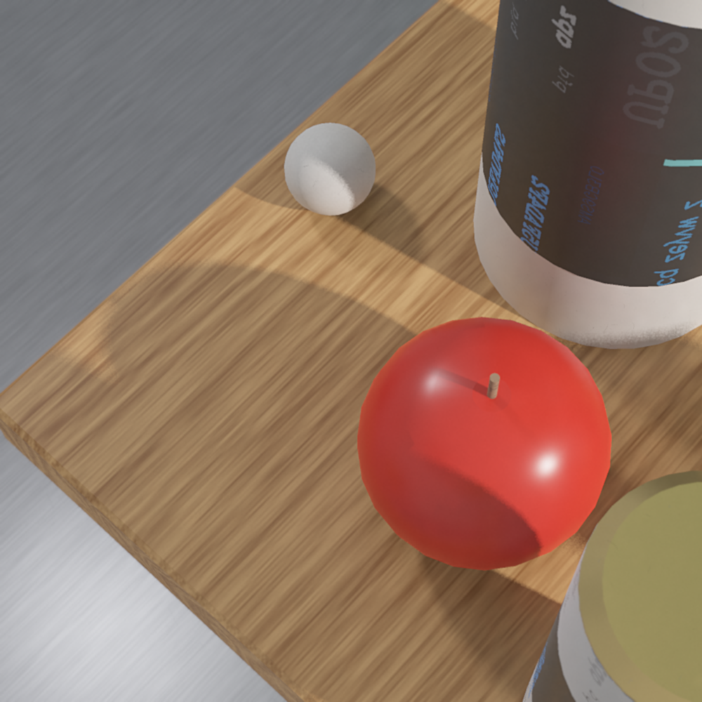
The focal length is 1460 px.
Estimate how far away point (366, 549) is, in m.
0.425
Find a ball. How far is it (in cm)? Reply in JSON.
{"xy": [330, 169], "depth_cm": 45.1}
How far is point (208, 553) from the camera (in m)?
0.425
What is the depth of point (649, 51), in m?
0.324
